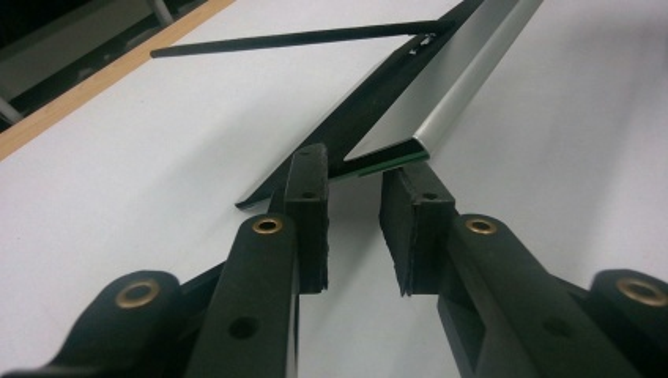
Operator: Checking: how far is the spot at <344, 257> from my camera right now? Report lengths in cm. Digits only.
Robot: 17.9
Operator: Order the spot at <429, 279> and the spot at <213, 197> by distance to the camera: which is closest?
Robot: spot at <429, 279>
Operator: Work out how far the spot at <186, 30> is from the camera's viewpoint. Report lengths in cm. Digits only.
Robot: 41.9
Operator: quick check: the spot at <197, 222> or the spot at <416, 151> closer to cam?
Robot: spot at <416, 151>
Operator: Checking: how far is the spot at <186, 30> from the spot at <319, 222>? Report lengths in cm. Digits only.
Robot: 43.2
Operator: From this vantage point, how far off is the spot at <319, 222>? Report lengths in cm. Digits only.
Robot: 8.3
